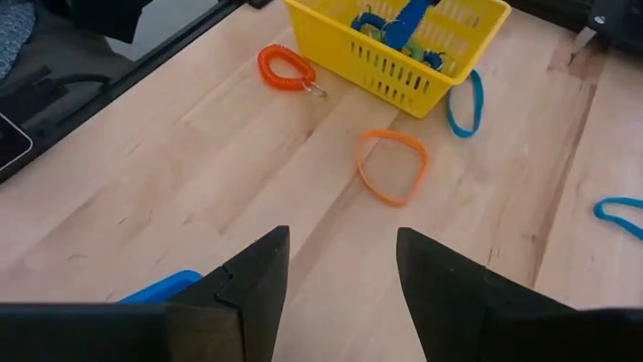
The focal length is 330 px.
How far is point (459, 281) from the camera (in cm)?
6.8
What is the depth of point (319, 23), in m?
0.244
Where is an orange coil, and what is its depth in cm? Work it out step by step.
Position in the image: (275, 50)
Edges: (258, 67), (310, 67)
Size in the image = 310 − 258 = 52 px
True size ≈ 4.5 cm
Depth = focal length × true size ÷ size in the image = 330 × 4.5 ÷ 52 = 28.6 cm
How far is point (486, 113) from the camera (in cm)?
27.8
